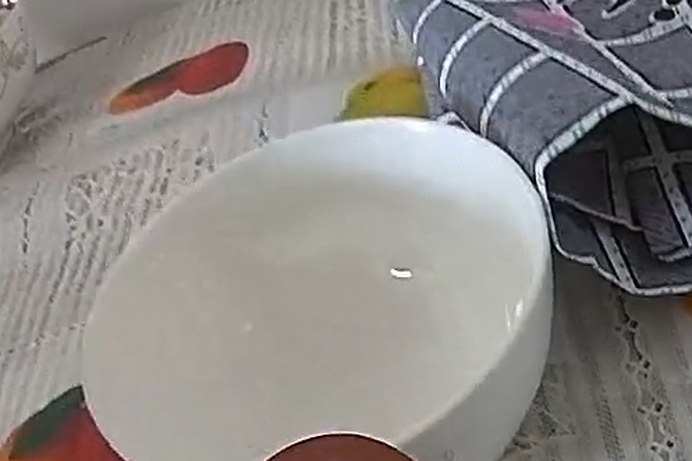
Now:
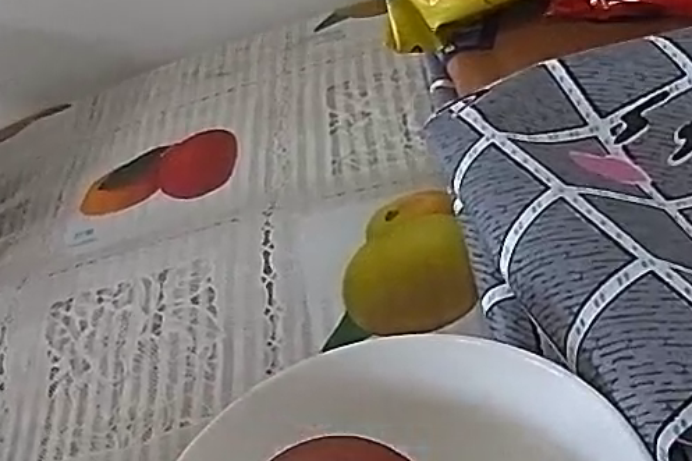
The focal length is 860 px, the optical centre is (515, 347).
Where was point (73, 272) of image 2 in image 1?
[95, 154]
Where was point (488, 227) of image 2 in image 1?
[433, 61]
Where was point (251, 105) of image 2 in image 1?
[263, 22]
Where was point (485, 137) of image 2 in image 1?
out of view
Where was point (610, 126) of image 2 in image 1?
out of view
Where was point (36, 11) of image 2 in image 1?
out of view
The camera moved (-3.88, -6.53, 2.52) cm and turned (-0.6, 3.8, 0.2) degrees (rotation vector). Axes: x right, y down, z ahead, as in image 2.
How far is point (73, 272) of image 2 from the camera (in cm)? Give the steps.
In image 1: (95, 154)
Lens distortion: too large to triangulate
Estimated depth ≈ 34.1 cm
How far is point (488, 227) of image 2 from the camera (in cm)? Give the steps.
In image 1: (433, 61)
Lens distortion: too large to triangulate
Estimated depth ≈ 25.1 cm
